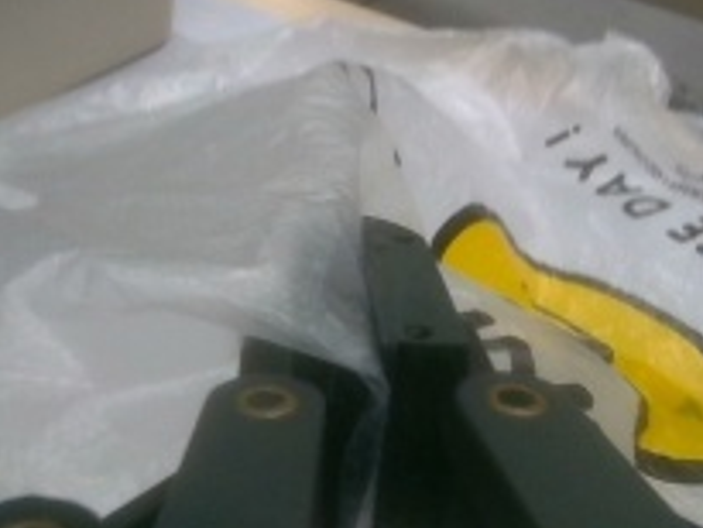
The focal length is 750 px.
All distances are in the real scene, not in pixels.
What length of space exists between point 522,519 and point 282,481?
0.73 inches

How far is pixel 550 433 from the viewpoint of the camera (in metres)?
0.068

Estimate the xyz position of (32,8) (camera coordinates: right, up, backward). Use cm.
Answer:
(-14.6, 11.7, -32.3)

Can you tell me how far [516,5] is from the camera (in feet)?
7.311

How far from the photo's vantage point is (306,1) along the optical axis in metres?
0.515

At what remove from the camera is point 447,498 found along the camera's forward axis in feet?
0.264

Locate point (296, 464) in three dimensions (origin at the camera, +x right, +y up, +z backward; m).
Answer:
(-0.005, -0.017, -0.063)

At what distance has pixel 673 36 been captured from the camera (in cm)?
224.3

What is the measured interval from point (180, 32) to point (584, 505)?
1.394 ft

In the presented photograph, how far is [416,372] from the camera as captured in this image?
0.079 meters

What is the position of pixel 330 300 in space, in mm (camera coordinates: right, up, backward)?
(-3, -4, -93)

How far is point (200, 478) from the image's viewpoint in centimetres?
6.0

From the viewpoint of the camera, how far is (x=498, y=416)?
7.0cm

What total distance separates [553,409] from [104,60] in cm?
37.2

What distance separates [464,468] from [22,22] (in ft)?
1.069

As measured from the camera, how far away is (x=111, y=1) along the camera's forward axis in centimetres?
36.6
